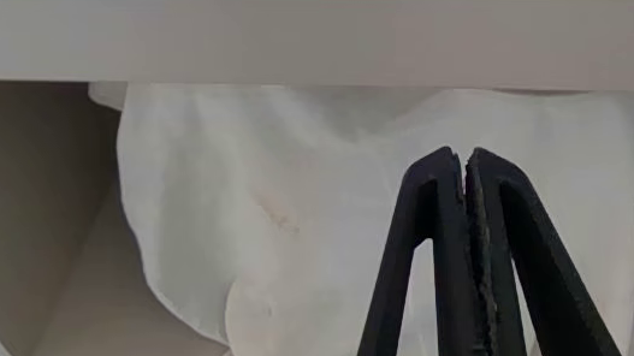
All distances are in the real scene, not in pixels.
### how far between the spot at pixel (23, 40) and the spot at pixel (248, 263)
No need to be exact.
13 inches

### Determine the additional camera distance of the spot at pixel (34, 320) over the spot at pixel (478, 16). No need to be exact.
17 inches

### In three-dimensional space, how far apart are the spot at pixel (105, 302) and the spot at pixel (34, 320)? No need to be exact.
3 inches

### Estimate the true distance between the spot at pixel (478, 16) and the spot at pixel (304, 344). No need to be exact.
17 inches

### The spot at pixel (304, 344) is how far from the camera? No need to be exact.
29 inches

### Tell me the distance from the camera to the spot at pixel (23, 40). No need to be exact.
19 inches

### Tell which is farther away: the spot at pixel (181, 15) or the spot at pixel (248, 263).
the spot at pixel (248, 263)

